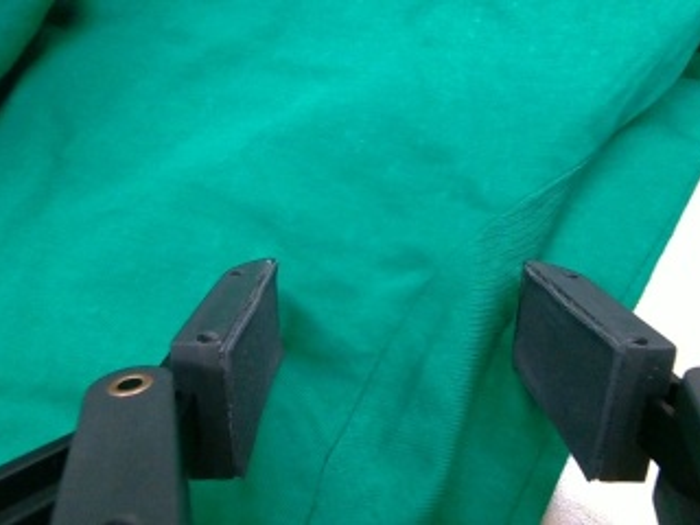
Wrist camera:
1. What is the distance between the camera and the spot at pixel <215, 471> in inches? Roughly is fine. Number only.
3
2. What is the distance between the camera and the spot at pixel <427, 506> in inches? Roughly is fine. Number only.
3
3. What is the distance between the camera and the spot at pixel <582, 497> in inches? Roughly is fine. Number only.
3
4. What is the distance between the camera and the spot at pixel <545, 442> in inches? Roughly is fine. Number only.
3
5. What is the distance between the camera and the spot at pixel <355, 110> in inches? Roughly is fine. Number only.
5
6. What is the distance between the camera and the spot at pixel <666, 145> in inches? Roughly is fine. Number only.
5
